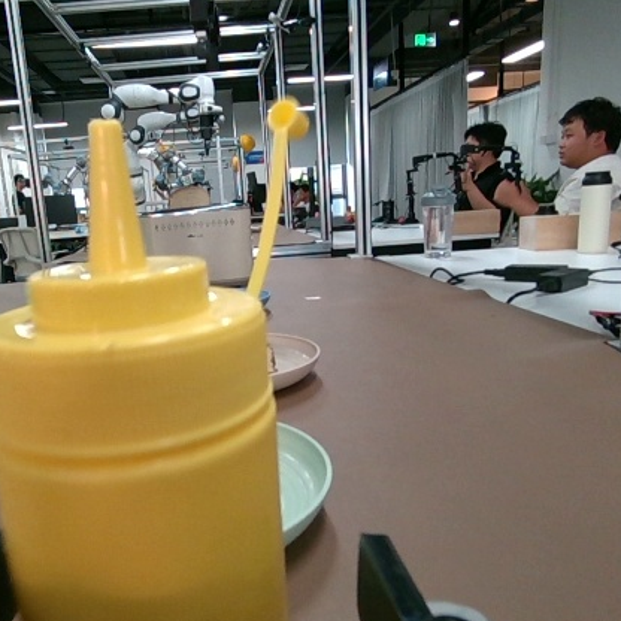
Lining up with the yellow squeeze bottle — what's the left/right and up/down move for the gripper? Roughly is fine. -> left by 1 centimeter; up by 6 centimeters
